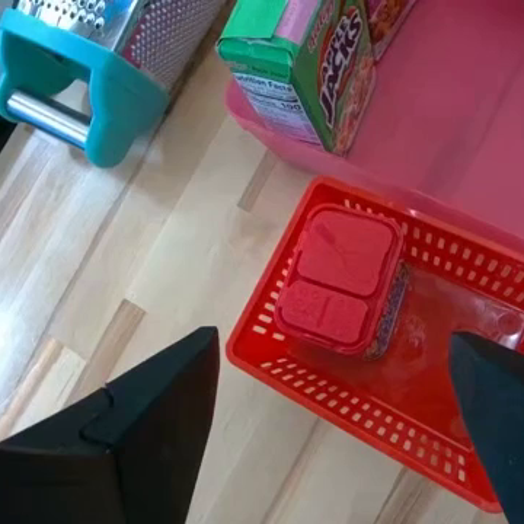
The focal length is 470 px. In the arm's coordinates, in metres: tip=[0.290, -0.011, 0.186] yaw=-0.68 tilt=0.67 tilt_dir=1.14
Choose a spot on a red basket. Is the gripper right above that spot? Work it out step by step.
Red basket: at (386, 398)
Going straight down, the gripper lands at: (370, 386)
Gap right in the image ≈ 0.009 m
Gap up in the image ≈ -0.007 m
Image right, in the arm's axes = (cos(yaw), sin(yaw)) = (cos(-0.68), sin(-0.68)) = (0.778, -0.629)
Image up, in the arm's axes = (-sin(yaw), cos(yaw)) = (0.629, 0.778)
Move = gap right * image right + gap up * image up = 0.009 * (0.778, -0.629) + (-0.007) * (0.629, 0.778) = (0.003, -0.011) m
Target = tip + move = (0.290, -0.011) + (0.003, -0.011) = (0.293, -0.022) m
Length of the move = sqrt(0.003^2 + (-0.011)^2) = 0.011 m
Lined up (within 0.02 m)? 0.011 < 0.02, so yes
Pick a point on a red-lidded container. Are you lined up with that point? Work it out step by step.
Red-lidded container: at (348, 249)
Going straight down, the gripper lands at: (370, 386)
Gap right in the image ≈ -0.003 m
Gap up in the image ≈ 0.057 m
Image right, in the arm's axes = (cos(yaw), sin(yaw)) = (cos(-0.68), sin(-0.68)) = (0.778, -0.629)
Image up, in the arm's axes = (-sin(yaw), cos(yaw)) = (0.629, 0.778)
Move = gap right * image right + gap up * image up = -0.003 * (0.778, -0.629) + 0.057 * (0.629, 0.778) = (0.034, 0.046) m
Target = tip + move = (0.290, -0.011) + (0.034, 0.046) = (0.324, 0.035) m
Length of the move = sqrt(0.034^2 + 0.046^2) = 0.057 m
Lined up (within 0.02 m)? 0.057 >= 0.02, so no
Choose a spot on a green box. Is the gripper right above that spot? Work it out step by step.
Green box: at (299, 57)
Going straight down, the gripper lands at: (370, 386)
Gap right in the image ≈ -0.019 m
Gap up in the image ≈ 0.136 m
Image right, in the arm's axes = (cos(yaw), sin(yaw)) = (cos(-0.68), sin(-0.68)) = (0.778, -0.629)
Image up, in the arm's axes = (-sin(yaw), cos(yaw)) = (0.629, 0.778)
Move = gap right * image right + gap up * image up = -0.019 * (0.778, -0.629) + 0.136 * (0.629, 0.778) = (0.071, 0.118) m
Target = tip + move = (0.290, -0.011) + (0.071, 0.118) = (0.361, 0.107) m
Length of the move = sqrt(0.071^2 + 0.118^2) = 0.138 m
Lined up (within 0.02 m)? 0.138 >= 0.02, so no
